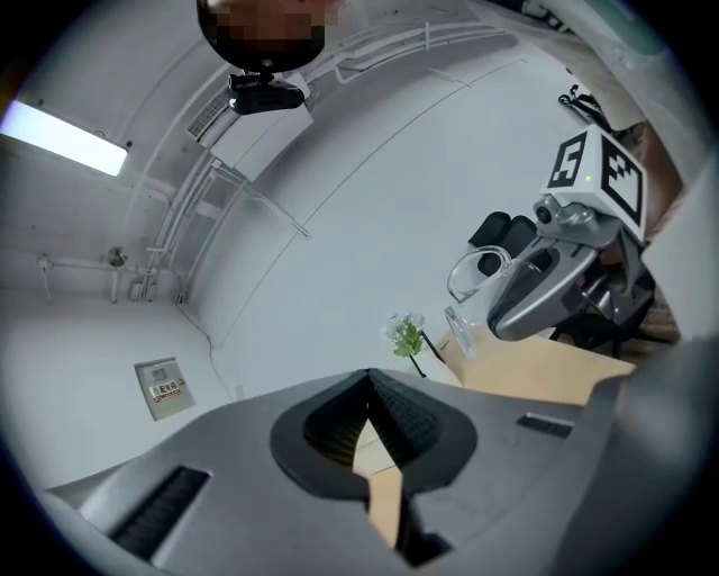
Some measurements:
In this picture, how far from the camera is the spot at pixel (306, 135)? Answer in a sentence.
The depth of the spot at pixel (306, 135) is 1.39 m.

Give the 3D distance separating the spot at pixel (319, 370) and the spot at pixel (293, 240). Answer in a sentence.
The vector from the spot at pixel (319, 370) to the spot at pixel (293, 240) has a length of 1.09 m.

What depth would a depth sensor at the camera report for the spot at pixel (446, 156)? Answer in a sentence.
The distance from the camera to the spot at pixel (446, 156) comes out to 1.08 m.

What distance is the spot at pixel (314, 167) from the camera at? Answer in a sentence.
From the look of it, the spot at pixel (314, 167) is 1.34 m from the camera.

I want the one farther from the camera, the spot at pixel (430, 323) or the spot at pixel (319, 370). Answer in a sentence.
Of the spot at pixel (430, 323) and the spot at pixel (319, 370), the camera is farther from the spot at pixel (319, 370).

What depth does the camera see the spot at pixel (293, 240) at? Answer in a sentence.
The range from the camera to the spot at pixel (293, 240) is 1.34 m.

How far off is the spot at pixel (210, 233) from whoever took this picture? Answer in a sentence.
Looking through the camera, the spot at pixel (210, 233) is about 1.46 m away.

